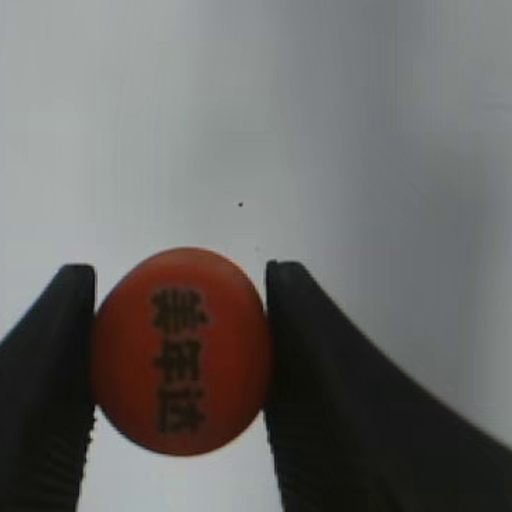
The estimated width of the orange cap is 2.6 centimetres.
